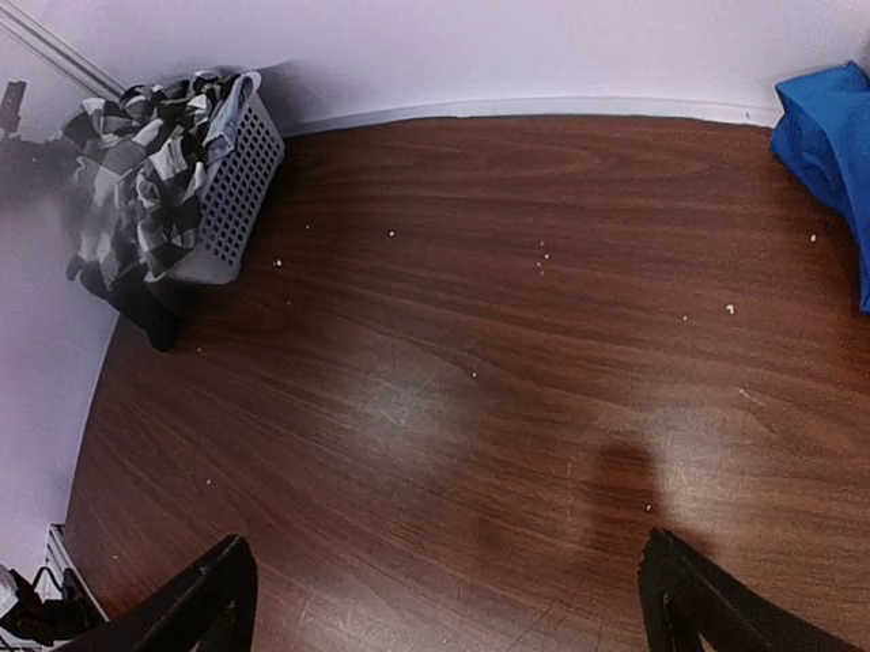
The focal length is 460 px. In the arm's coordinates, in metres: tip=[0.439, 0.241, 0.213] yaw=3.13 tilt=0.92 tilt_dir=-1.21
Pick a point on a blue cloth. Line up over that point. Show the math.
Blue cloth: pixel (820, 139)
Spot straight below the gripper: (589, 527)
Offset right in the image ~ 0.197 m
Offset up in the image ~ 0.196 m
Image right, in the arm's axes = (cos(yaw), sin(yaw)) = (cos(3.13), sin(3.13)) = (-1.000, 0.012)
Image up, in the arm's axes = (-sin(yaw), cos(yaw)) = (-0.012, -1.000)
Move = offset right * image right + offset up * image up = 0.197 * (-1.000, 0.012) + 0.196 * (-0.012, -1.000) = (-0.199, -0.194) m
Target = tip + move = (0.439, 0.241) + (-0.199, -0.194) = (0.240, 0.047) m
Distance to move = sqrt((-0.199)**2 + (-0.194)**2) = 0.278 m
Lined up before moving (within 0.02 m)? 0.278 >= 0.02, so no
